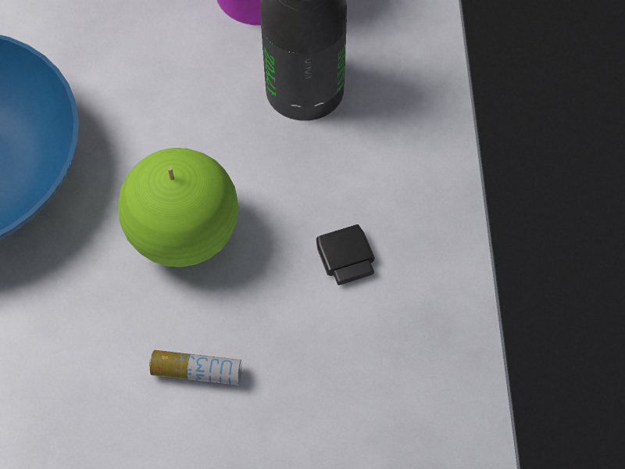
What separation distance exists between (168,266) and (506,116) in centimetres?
113.3

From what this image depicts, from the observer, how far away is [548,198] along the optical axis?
1598 mm

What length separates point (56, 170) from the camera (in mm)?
653

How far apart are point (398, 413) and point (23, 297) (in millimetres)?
229

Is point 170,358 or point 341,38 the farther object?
point 341,38

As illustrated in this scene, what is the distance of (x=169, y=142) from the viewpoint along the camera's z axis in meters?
0.69

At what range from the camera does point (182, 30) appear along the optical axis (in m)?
0.73

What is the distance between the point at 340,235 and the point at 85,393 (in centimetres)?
17.3

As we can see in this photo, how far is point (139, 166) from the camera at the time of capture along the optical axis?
0.61m

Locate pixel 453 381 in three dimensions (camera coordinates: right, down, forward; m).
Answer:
(0.079, 0.083, 0.609)

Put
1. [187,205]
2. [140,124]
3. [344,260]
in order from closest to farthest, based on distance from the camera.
[187,205] < [344,260] < [140,124]

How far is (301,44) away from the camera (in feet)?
2.06

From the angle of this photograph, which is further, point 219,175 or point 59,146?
point 59,146

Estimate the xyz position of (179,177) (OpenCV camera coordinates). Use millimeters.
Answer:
(-74, -31, 599)

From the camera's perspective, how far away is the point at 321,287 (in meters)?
0.64

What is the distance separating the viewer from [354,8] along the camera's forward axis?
0.74 m

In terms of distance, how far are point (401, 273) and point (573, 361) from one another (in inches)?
35.40
